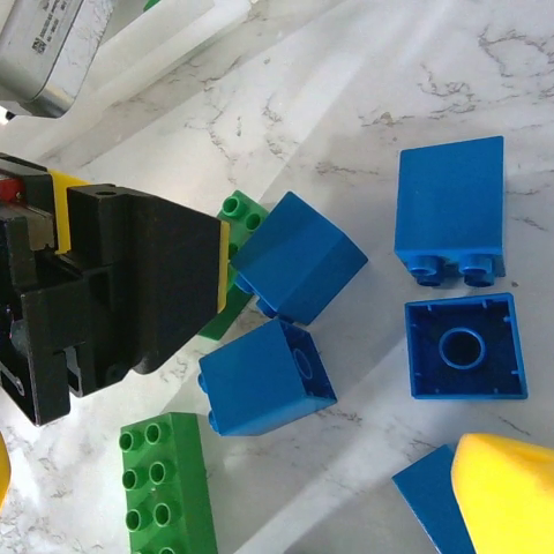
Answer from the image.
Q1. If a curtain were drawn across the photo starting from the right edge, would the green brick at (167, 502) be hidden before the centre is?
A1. No

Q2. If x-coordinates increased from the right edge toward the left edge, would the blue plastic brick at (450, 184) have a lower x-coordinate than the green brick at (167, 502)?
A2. Yes

